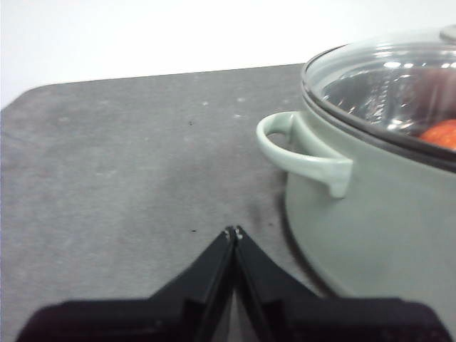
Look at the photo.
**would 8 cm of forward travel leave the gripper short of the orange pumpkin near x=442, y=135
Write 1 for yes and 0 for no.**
1

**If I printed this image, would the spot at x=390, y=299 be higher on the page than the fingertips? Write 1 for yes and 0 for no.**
0

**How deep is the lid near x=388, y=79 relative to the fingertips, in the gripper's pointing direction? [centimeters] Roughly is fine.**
19 cm

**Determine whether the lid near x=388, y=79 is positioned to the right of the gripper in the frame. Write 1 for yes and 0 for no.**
1

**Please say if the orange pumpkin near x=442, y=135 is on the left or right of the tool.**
Right

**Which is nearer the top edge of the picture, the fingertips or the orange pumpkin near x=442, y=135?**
The orange pumpkin near x=442, y=135

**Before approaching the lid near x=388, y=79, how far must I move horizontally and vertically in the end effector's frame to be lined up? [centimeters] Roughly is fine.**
Right by 14 cm and up by 5 cm

